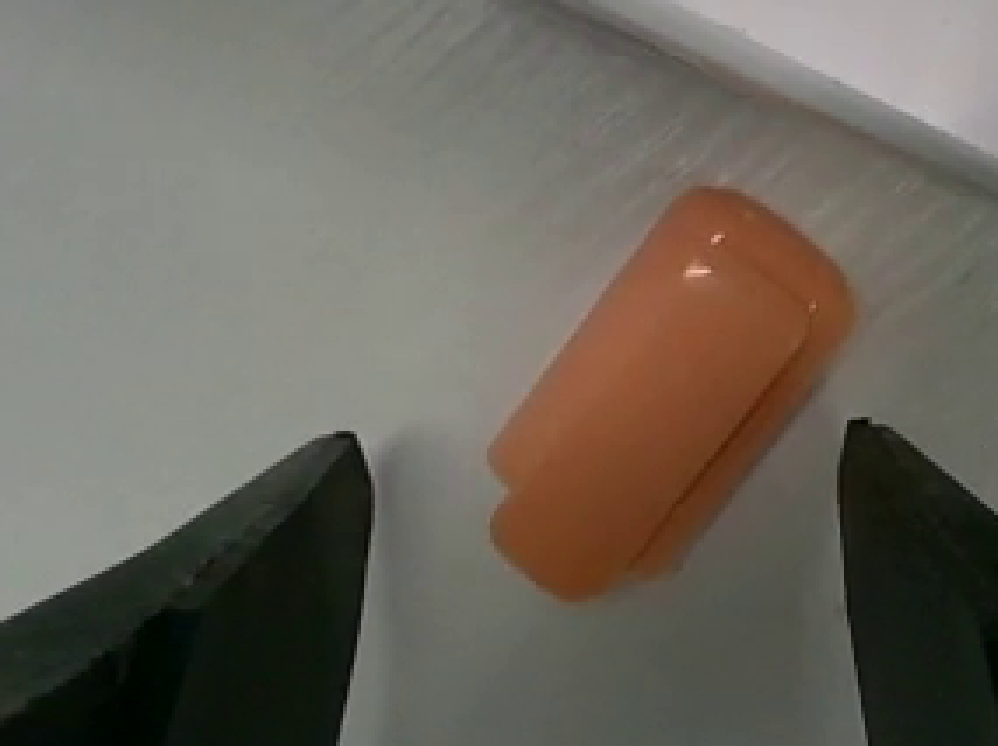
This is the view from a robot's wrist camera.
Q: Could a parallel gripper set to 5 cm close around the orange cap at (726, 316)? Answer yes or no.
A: Yes
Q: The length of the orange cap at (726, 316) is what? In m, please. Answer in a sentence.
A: The overall length of the orange cap at (726, 316) works out to 0.046 m.
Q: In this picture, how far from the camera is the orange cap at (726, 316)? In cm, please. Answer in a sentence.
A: The distance between the lens and the orange cap at (726, 316) is 14.3 cm.
